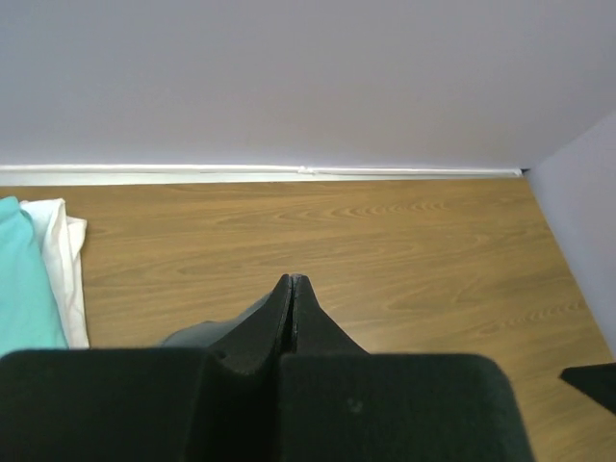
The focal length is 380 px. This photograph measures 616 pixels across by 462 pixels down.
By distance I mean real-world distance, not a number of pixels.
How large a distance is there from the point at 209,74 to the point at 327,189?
11.09 inches

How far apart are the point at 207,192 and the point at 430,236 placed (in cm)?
39.5

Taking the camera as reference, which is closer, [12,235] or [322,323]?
[322,323]

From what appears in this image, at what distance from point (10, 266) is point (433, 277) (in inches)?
23.00

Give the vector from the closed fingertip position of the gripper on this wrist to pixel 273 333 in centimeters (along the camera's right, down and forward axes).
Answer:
(-0.2, 0.4, -6.2)

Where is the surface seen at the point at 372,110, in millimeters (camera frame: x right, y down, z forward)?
(93, -186, 557)

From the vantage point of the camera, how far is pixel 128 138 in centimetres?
50.9

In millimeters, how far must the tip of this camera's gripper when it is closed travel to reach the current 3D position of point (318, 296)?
421

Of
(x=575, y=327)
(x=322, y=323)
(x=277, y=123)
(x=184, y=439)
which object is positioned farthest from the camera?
(x=575, y=327)

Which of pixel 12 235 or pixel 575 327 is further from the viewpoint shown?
pixel 575 327

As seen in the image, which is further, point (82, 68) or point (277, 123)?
point (277, 123)

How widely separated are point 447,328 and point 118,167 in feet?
1.86

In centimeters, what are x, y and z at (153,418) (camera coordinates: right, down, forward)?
(-1.2, 1.4, 3.0)

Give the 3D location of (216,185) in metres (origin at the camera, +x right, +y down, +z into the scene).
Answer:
(-0.147, -0.079, 0.588)

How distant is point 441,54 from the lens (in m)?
0.48

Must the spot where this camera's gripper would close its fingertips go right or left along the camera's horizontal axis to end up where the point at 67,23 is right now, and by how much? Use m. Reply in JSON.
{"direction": "left", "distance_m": 0.221}

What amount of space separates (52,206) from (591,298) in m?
0.94

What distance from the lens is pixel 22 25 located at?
0.34m

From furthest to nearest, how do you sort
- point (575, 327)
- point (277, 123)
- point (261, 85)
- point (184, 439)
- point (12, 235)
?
point (575, 327), point (277, 123), point (261, 85), point (12, 235), point (184, 439)

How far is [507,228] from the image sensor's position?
0.75 metres

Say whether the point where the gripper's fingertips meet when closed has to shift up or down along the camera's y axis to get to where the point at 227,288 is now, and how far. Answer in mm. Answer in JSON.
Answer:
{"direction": "down", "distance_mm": 55}

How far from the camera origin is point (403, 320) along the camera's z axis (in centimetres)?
59.1

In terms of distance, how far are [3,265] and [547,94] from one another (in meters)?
0.78

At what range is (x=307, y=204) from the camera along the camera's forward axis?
0.63 meters

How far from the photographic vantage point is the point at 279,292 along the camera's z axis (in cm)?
12.3

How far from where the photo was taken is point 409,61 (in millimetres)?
482

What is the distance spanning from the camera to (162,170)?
57.1 centimetres
